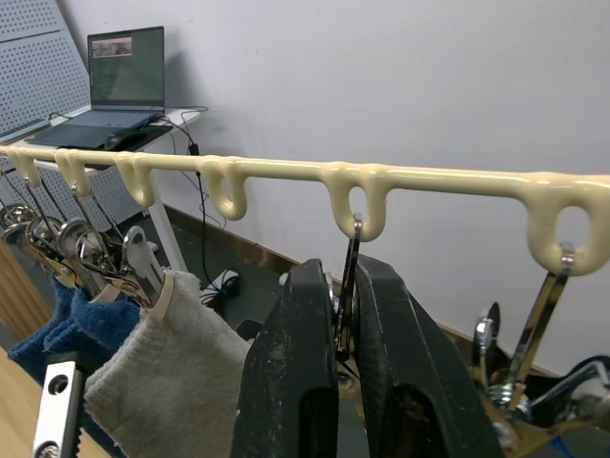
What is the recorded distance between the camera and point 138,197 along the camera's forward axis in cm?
12.2

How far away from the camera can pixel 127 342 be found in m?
0.154

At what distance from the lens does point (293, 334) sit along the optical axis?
0.219 feet

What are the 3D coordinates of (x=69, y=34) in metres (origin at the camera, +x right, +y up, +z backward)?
(-0.824, 0.679, -1.314)

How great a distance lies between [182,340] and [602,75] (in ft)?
2.183

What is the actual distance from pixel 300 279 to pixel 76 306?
0.404 ft

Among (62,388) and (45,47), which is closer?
(62,388)

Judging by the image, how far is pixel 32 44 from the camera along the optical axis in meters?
1.229

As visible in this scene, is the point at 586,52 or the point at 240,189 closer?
the point at 240,189

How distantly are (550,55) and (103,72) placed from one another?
1121 mm

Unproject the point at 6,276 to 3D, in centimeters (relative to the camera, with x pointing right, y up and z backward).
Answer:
(-31.0, -4.9, -39.1)

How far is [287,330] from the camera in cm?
6.8

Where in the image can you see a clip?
(347, 259)

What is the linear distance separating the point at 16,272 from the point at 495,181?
47.3 cm

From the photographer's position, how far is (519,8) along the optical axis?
563mm

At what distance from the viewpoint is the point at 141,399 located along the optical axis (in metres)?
0.158

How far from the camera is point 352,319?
0.283ft

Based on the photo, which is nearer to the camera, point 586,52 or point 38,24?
point 586,52
